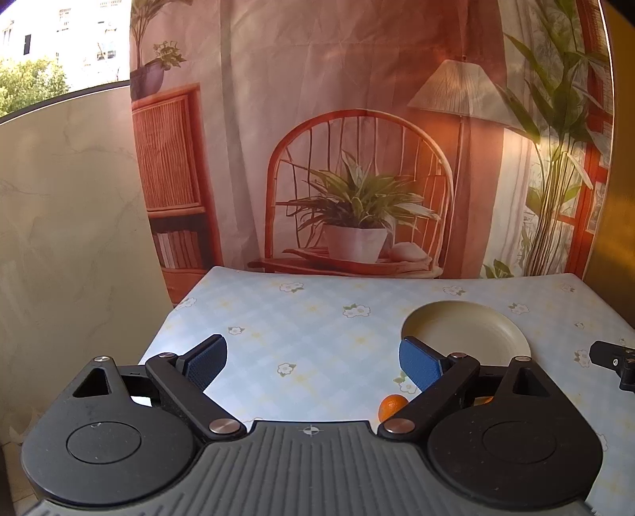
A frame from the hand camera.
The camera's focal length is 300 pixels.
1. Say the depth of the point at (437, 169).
0.558 m
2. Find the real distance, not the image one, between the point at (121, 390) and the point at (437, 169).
0.633 m
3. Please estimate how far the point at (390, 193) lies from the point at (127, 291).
0.860 m
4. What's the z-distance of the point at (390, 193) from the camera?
0.595 m
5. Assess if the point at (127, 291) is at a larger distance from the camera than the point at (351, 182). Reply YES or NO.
YES
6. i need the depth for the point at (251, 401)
0.326 m
